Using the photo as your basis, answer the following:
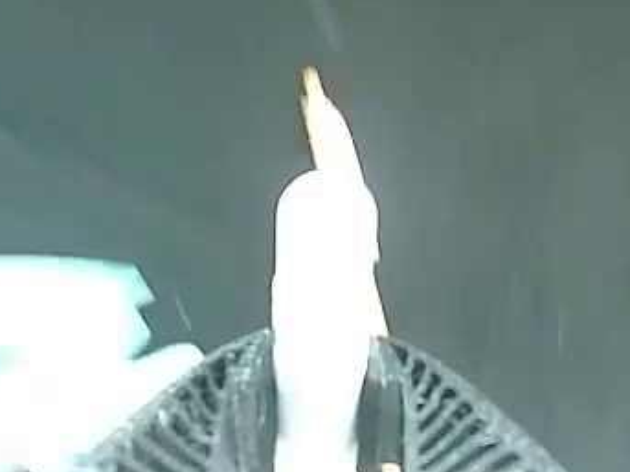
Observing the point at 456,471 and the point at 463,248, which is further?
the point at 463,248

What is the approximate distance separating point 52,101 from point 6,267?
0.211 ft

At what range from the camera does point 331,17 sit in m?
0.31

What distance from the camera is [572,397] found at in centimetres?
28.0

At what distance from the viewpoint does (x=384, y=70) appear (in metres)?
0.31

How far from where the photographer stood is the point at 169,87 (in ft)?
1.04

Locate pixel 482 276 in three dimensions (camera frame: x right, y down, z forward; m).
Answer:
(0.059, 0.014, 0.291)

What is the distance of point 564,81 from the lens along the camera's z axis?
29.8cm

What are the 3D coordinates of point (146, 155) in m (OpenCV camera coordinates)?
(-0.063, -0.030, 0.314)

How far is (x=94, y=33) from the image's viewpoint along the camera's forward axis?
0.32 m

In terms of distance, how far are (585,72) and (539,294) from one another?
0.276ft

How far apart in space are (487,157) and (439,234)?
0.110 ft

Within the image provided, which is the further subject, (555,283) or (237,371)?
(555,283)

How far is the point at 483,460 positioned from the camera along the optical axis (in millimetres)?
102

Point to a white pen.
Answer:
(322, 248)

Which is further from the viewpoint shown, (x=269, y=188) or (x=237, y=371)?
(x=269, y=188)

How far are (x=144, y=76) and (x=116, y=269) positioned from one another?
0.07 meters

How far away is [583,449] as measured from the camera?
277mm
